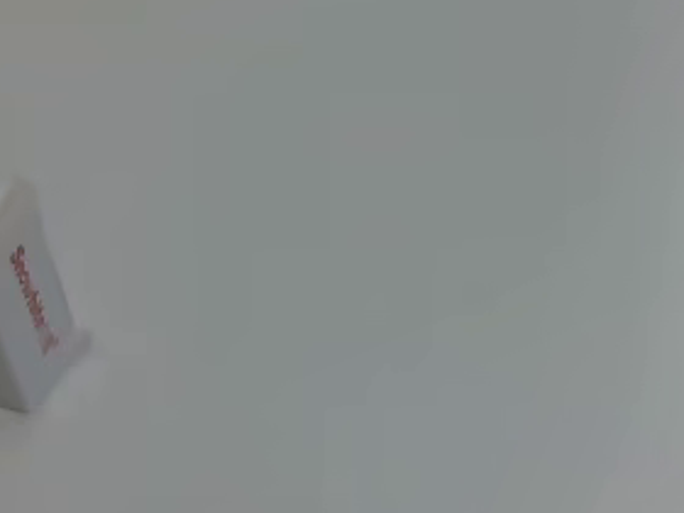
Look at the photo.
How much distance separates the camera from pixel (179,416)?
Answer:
approx. 15.6in
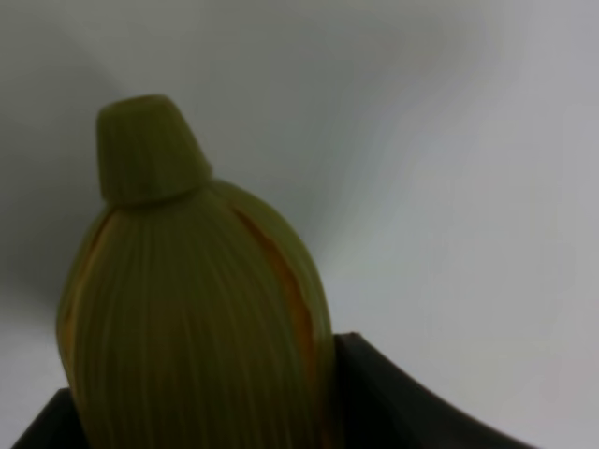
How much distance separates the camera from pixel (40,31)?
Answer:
approx. 5.1in
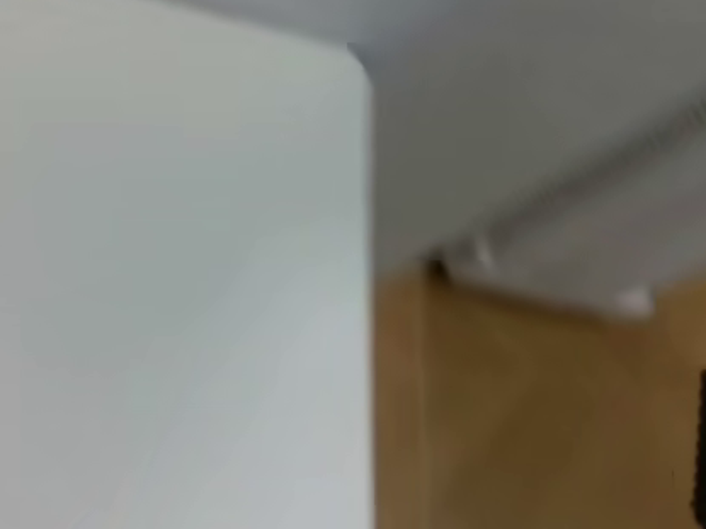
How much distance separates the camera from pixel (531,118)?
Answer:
approx. 33.4in
